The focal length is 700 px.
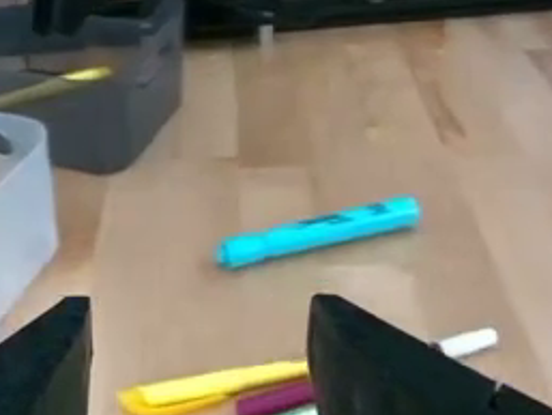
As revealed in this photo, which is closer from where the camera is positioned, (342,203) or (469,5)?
(342,203)

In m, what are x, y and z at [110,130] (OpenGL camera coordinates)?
(-0.118, 0.055, -0.485)

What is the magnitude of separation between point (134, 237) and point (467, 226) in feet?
0.671

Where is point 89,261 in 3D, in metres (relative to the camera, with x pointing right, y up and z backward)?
(-0.118, -0.034, -0.428)

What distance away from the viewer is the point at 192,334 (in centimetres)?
38.0

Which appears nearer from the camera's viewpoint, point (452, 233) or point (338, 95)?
point (452, 233)

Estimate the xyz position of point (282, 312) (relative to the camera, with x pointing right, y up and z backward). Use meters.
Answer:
(0.002, -0.058, -0.393)

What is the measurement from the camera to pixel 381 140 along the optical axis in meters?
0.524

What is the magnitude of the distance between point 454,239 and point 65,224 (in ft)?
0.804

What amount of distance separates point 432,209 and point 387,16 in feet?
0.880

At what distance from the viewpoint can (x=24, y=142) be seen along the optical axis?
0.403 m

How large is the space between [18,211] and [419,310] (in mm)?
228

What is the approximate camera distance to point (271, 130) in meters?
0.538

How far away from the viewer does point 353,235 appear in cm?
43.1

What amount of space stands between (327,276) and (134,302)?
11.3cm

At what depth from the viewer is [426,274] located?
417 millimetres

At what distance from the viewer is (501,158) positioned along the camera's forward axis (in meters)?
0.505

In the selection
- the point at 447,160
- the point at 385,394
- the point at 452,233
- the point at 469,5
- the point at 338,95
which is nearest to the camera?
the point at 385,394

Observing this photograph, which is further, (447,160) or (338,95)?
(338,95)

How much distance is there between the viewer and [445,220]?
0.454 metres

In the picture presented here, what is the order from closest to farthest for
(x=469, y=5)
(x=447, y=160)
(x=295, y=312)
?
(x=295, y=312) < (x=447, y=160) < (x=469, y=5)

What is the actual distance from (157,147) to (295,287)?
178 mm

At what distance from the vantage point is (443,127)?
53.4 centimetres
